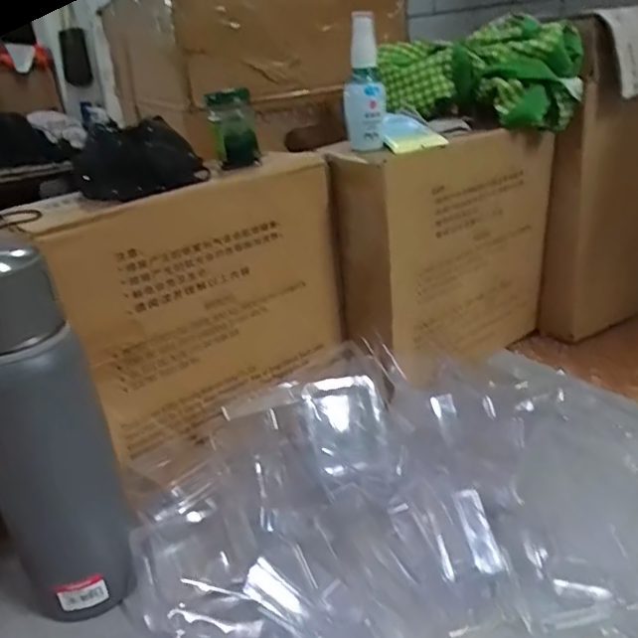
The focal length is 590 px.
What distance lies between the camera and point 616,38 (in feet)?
2.058

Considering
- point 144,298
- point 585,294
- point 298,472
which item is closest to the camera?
point 144,298

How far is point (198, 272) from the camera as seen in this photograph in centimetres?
51.0

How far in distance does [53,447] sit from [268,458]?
0.602 ft

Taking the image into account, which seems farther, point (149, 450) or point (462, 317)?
point (462, 317)

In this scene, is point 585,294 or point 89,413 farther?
point 585,294

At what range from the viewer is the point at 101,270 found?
17.61 inches

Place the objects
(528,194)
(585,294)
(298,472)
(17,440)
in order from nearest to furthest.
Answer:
(17,440)
(298,472)
(528,194)
(585,294)

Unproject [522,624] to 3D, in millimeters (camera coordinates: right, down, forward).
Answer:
(135, 203, 389)

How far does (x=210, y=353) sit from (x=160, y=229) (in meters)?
0.127

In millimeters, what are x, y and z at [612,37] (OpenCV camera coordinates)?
(312, -300, 625)

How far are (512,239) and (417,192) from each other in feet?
0.627

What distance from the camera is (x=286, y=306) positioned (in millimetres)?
579

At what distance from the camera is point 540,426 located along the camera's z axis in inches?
20.12

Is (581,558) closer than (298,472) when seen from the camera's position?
Yes

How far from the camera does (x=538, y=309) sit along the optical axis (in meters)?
0.776

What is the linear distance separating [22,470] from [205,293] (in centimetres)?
20.1

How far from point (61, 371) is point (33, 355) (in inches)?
1.22

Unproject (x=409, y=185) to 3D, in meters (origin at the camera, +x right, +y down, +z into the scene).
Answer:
(0.085, -0.125, 0.550)

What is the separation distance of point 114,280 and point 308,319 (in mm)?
206

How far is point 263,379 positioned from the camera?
1.961 feet

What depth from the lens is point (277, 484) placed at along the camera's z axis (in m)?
0.537

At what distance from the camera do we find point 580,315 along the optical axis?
0.768 metres
